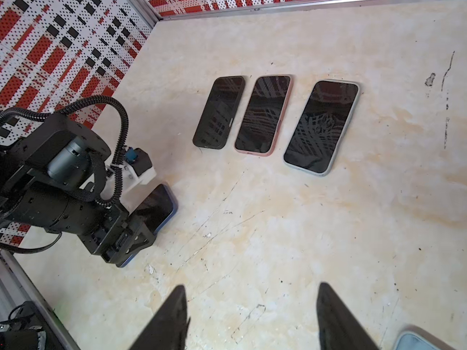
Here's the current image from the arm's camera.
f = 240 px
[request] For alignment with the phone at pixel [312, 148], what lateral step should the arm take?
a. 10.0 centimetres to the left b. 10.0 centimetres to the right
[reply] b.
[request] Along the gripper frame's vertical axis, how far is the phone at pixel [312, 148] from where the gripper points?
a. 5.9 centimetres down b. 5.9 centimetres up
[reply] a.
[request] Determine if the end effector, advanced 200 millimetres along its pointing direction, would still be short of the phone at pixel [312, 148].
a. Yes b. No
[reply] a.
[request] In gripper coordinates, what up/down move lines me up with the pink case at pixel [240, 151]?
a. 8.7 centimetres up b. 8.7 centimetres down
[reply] b.
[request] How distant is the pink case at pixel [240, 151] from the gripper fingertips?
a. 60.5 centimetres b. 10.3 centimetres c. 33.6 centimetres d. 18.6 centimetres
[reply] c.
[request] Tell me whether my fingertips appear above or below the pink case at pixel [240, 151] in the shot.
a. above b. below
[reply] b.
